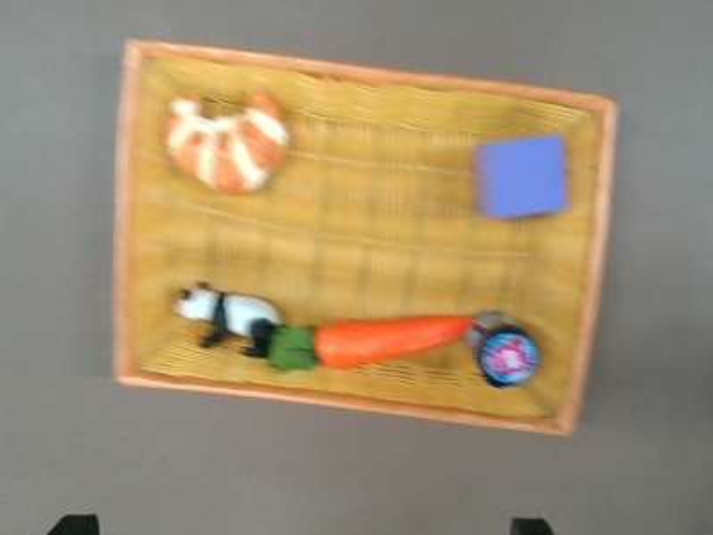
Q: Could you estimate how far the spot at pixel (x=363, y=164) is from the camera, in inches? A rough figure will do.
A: The depth is 25 in.
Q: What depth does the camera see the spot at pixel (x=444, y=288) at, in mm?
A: Estimated at 637 mm.
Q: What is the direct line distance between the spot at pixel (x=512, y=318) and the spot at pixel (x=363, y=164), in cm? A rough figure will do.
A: Looks like 19 cm.
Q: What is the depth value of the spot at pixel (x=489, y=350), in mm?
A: It's 558 mm away.
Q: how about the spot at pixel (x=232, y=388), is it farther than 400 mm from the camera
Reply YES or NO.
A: YES
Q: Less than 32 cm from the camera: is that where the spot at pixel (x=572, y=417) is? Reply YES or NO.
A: NO
